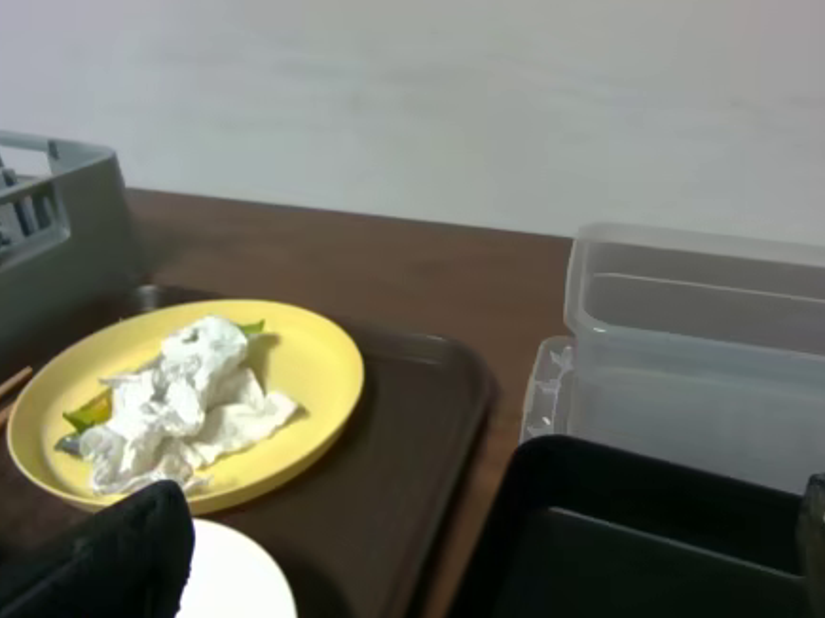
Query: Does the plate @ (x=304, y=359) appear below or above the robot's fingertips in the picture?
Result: The plate @ (x=304, y=359) appears above the robot's fingertips in the picture.
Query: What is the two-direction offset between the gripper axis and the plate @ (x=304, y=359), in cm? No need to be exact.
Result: The alignment correction needed for the plate @ (x=304, y=359) in gripper coordinates is 12 cm to the left and 12 cm down.
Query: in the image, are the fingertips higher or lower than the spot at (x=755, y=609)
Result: In the image, the fingertips appear higher than the spot at (x=755, y=609).
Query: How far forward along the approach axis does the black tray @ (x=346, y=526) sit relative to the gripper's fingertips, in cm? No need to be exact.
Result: Counting only the direction the gripper points, the black tray @ (x=346, y=526) is ahead of the jaw tips by 15 cm.
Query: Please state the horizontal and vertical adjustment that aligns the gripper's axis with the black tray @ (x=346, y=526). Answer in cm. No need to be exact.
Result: Aligning the claw with the black tray @ (x=346, y=526) in the end effector's frame takes 7 cm to the left and 15 cm down.
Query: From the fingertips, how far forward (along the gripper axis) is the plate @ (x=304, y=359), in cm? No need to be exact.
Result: For the fingertips to be even with the plate @ (x=304, y=359), the arm must advance 27 cm.
